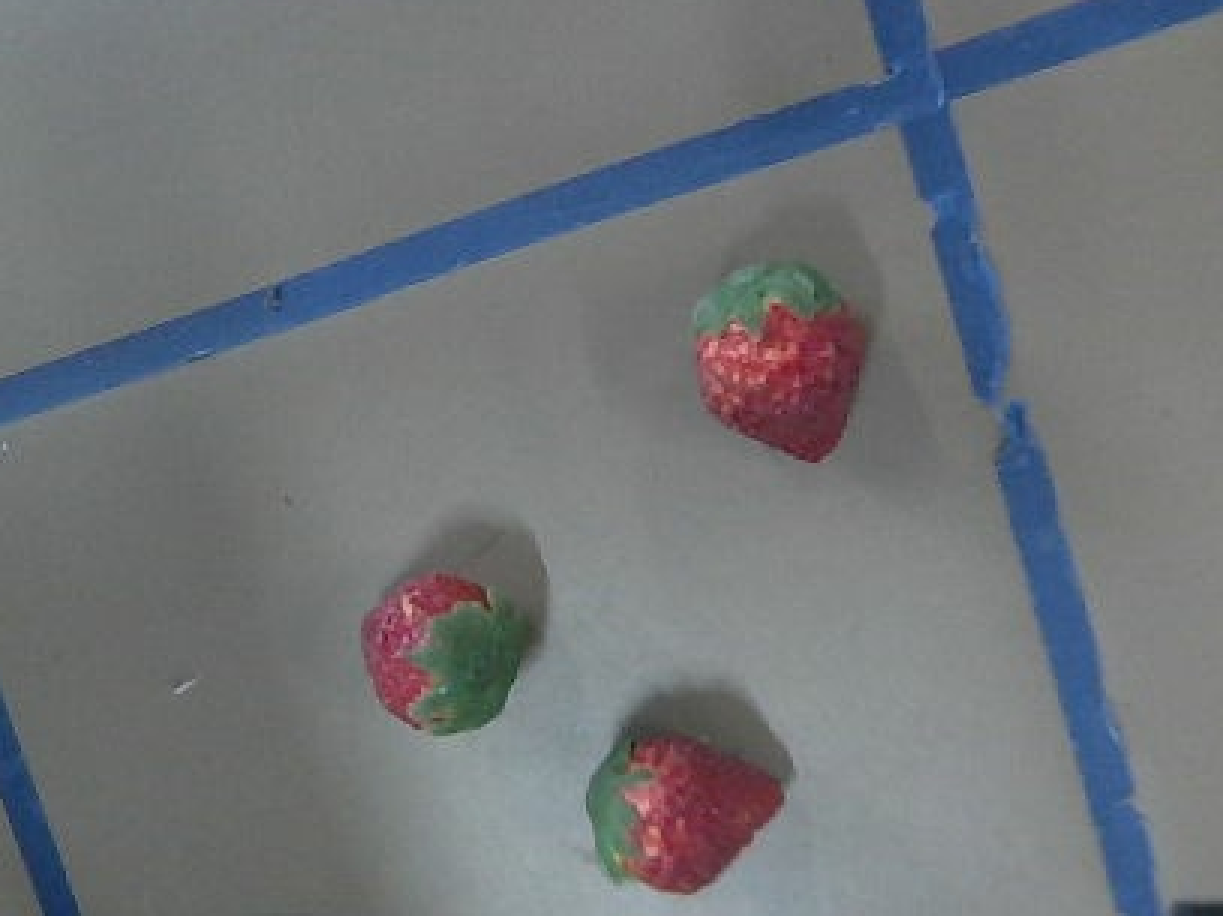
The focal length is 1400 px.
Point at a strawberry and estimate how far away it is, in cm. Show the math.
Position in the image: (674, 806)
Opposite edges: (594, 781), (744, 849)
Span in the image = √((744 − 594)² + (849 − 781)²) = 165 px
Real span ≈ 3.3 cm
Depth = focal length × real span ÷ span in the image = 1400 × 3.3 ÷ 165 = 28.0 cm
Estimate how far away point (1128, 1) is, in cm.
25.8
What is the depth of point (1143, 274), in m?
0.27
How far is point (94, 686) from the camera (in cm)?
31.8
